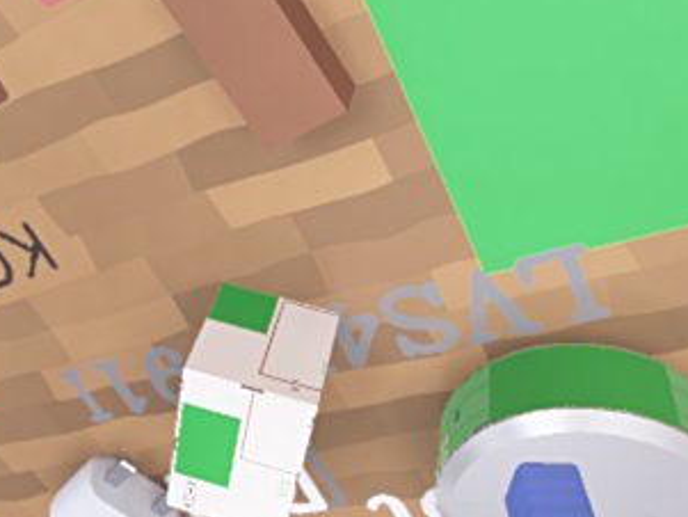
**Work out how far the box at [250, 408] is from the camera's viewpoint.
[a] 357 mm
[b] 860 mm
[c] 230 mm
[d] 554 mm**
[c] 230 mm

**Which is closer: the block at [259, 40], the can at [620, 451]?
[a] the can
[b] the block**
[b] the block

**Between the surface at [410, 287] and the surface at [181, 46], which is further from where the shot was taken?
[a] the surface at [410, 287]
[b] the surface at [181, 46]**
[a] the surface at [410, 287]

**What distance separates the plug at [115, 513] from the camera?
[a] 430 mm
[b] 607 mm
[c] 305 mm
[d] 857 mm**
[c] 305 mm

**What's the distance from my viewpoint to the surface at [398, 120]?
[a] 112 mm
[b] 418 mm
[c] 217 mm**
[c] 217 mm

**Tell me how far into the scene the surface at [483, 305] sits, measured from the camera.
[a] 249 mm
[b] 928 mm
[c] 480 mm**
[a] 249 mm

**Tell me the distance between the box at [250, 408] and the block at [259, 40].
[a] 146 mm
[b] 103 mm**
[b] 103 mm

